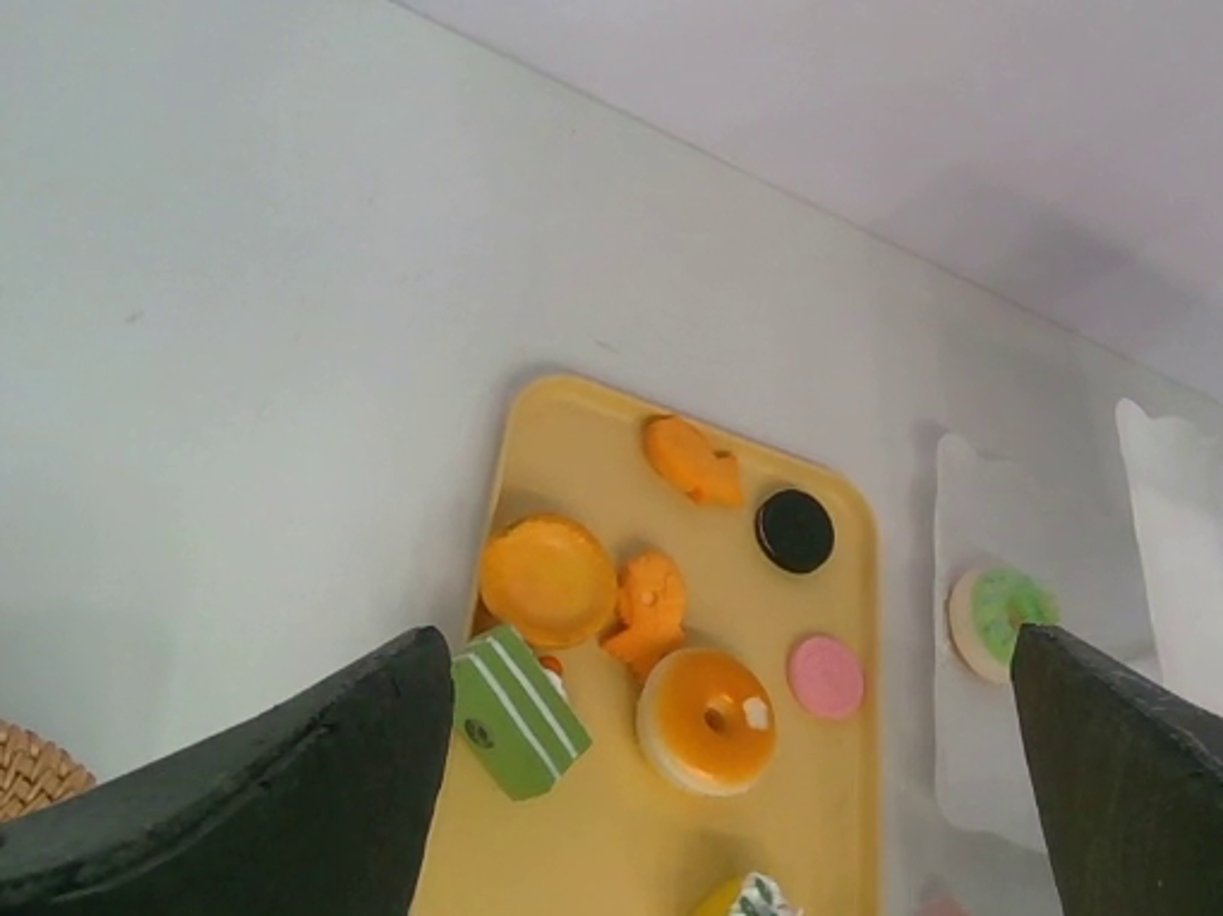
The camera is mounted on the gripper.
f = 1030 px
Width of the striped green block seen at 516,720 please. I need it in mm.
~43 mm.
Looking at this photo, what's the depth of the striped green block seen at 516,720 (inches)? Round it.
~16 in.
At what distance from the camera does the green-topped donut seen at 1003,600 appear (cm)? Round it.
~60 cm.
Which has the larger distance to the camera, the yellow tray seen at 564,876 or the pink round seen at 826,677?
The pink round.
